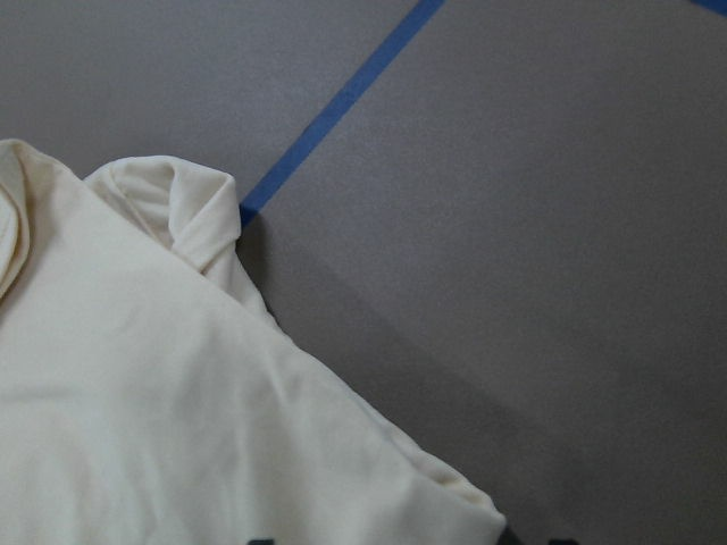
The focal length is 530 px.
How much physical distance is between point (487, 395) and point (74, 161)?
23.2 cm

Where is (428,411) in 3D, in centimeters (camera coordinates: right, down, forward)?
(2.2, 4.9, 18.2)

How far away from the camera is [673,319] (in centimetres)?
16.8

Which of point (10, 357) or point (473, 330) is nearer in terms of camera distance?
point (473, 330)

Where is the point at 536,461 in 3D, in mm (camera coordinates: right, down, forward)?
(55, 61, 168)

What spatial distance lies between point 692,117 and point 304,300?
15.5 centimetres

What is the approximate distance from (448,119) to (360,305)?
0.083 meters

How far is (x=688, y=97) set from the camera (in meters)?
0.186

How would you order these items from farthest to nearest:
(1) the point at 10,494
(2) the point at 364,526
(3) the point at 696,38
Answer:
(1) the point at 10,494 → (3) the point at 696,38 → (2) the point at 364,526

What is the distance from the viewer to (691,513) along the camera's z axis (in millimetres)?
152

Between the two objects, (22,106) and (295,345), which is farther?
(22,106)

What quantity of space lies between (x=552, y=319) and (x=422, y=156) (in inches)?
3.20

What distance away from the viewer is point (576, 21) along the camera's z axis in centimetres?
20.8

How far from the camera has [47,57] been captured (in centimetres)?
29.9

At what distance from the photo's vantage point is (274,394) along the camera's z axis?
0.183 m

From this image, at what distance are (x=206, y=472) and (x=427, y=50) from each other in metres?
0.188

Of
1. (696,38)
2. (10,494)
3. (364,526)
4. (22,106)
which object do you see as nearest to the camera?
(364,526)

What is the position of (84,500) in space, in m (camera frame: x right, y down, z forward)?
(-0.107, 0.087, 0.199)

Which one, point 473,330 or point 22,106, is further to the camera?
point 22,106

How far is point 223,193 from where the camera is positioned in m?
0.210

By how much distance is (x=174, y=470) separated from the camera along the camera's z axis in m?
0.184

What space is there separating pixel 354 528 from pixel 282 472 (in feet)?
0.099

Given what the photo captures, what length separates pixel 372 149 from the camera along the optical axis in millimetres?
218
